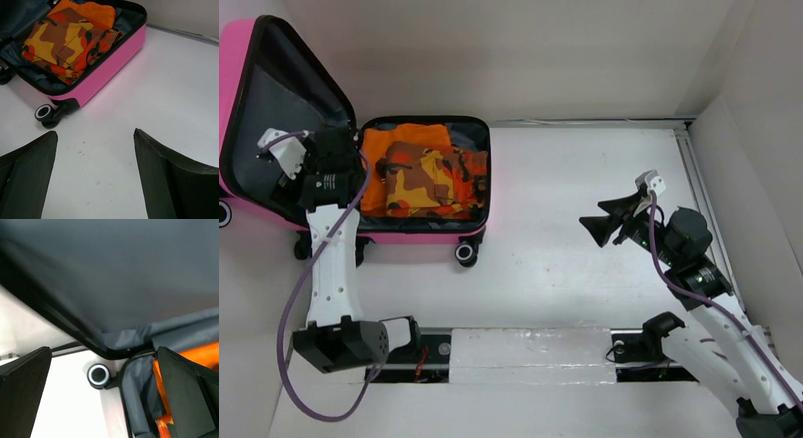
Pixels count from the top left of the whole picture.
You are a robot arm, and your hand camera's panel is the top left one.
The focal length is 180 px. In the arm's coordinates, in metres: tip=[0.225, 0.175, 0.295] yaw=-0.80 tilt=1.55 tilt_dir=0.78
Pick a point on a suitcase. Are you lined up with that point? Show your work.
Suitcase: pixel (100, 73)
Where the gripper would land, going straight down: (128, 204)
Offset right in the picture ≈ -0.037 m
Offset up in the picture ≈ 0.305 m
Picture right, in the arm's axes = (cos(yaw), sin(yaw)) = (cos(-0.80), sin(-0.80)) = (0.697, -0.717)
Picture up, in the arm's axes = (-sin(yaw), cos(yaw)) = (0.717, 0.697)
Move = offset right × picture right + offset up × picture up = -0.037 × (0.697, -0.717) + 0.305 × (0.717, 0.697) = (0.193, 0.239) m
Goal = tip + move = (0.225, 0.175) + (0.193, 0.239) = (0.418, 0.414) m
Length of the move = √(0.193² + 0.239²) = 0.307 m
Lined up (within 0.02 m)? 0.307 ≥ 0.02, so no
